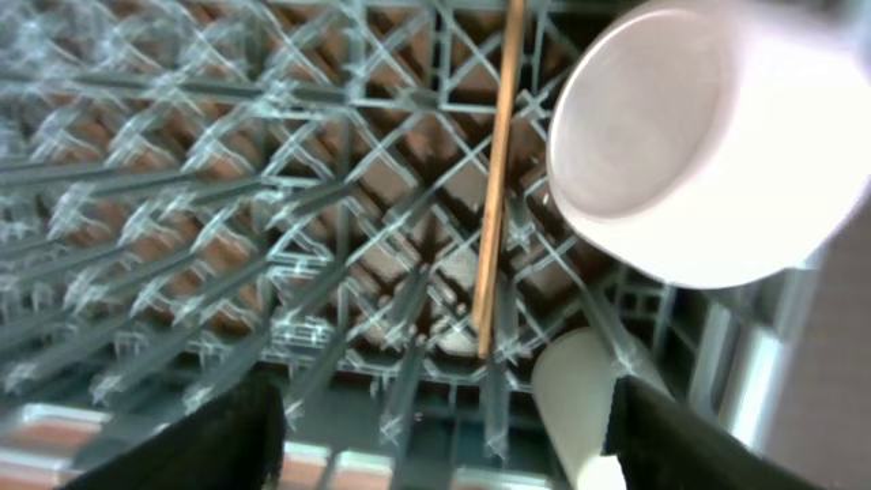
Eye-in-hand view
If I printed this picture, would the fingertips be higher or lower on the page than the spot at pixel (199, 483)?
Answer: higher
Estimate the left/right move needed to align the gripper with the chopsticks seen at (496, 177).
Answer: right: 3.1 centimeters
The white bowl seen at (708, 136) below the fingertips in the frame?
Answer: no
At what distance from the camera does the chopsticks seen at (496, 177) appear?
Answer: ~24.0 centimeters
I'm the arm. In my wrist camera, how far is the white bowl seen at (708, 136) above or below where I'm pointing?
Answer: up: 4.2 centimeters
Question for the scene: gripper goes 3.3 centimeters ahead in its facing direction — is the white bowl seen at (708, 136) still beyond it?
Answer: yes
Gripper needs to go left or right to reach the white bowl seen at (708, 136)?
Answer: right
